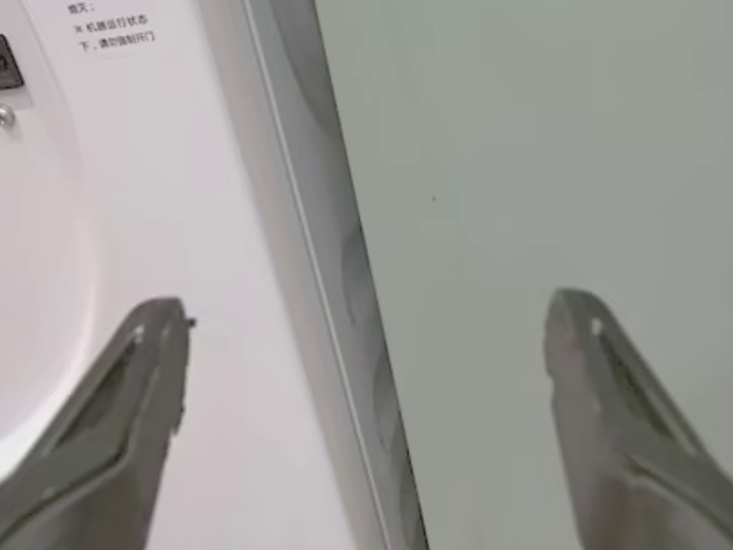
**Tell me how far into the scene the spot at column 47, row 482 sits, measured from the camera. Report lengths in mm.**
78

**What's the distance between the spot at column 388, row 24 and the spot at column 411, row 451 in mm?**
219

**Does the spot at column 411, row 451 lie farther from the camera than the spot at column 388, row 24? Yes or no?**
yes

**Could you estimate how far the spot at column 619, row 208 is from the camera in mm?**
347

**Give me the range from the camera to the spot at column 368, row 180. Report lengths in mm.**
348

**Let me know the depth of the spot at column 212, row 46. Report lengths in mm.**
316

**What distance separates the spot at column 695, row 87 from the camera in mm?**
313

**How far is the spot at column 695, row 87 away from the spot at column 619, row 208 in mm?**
56

